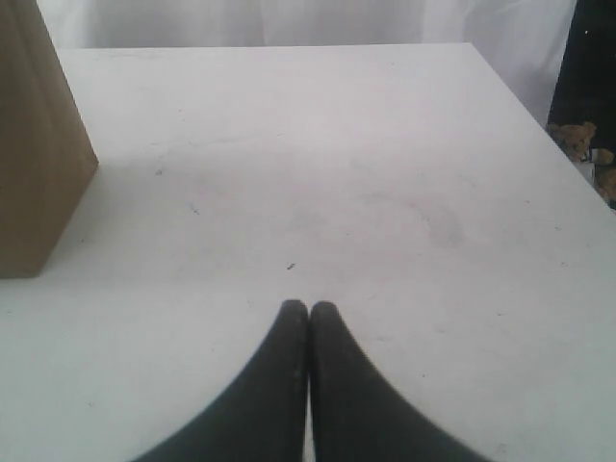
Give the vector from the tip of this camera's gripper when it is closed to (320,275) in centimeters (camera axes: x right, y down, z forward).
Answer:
(1.0, 1.5, 21.9)

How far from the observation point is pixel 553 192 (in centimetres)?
41.6

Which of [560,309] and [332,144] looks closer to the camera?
[560,309]

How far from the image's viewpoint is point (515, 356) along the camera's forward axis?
28.9 cm

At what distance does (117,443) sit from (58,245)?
174 millimetres

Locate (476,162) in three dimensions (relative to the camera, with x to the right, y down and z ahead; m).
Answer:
(0.162, -0.046, 0.454)

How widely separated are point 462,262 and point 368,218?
8.1 cm

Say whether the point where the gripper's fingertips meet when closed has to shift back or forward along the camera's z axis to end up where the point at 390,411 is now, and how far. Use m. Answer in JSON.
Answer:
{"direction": "back", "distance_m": 0.048}

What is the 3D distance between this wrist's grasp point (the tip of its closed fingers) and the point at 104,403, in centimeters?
19.8

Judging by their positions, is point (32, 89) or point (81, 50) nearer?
point (32, 89)

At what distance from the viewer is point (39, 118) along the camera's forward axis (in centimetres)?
33.3

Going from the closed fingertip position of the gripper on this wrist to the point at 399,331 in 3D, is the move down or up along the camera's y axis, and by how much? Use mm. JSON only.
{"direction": "down", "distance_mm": 45}

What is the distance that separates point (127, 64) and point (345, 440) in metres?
0.660

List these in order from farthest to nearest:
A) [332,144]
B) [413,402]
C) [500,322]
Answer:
[332,144]
[500,322]
[413,402]

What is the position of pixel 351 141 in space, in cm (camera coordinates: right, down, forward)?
(4.6, -7.1, 48.3)

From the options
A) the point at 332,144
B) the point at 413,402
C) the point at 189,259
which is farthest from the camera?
the point at 332,144

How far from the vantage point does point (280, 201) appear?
1.332 ft

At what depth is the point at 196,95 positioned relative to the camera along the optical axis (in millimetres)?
562

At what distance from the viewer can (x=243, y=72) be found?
0.615 metres

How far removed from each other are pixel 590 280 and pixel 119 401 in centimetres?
31.6

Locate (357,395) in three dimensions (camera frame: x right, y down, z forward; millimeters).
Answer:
(8, 29, 76)

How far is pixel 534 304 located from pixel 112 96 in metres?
0.491

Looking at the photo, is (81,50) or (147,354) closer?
(147,354)

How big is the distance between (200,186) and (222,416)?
1.204 ft

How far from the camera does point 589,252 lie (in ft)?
1.175

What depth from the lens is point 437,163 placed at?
0.453 m

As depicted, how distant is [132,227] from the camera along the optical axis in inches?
14.94
